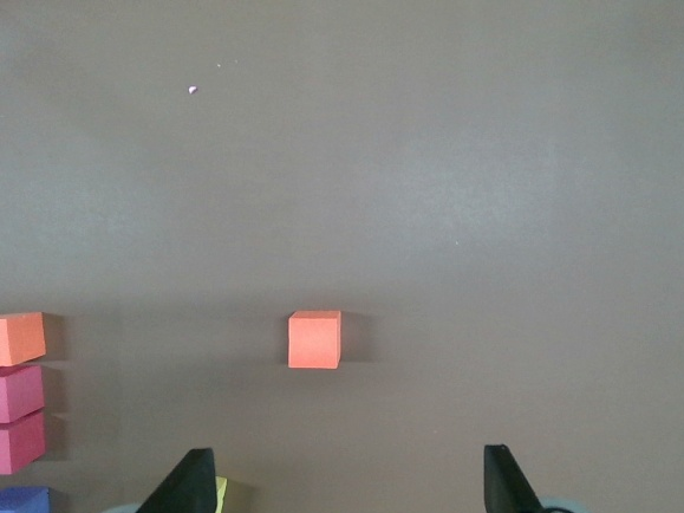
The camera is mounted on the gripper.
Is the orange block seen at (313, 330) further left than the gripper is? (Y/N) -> Y
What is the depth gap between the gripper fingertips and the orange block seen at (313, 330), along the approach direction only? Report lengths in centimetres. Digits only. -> 38.9
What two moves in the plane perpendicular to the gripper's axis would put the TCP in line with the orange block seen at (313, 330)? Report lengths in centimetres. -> left: 6.7 and down: 4.0
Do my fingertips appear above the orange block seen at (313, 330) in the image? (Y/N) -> N
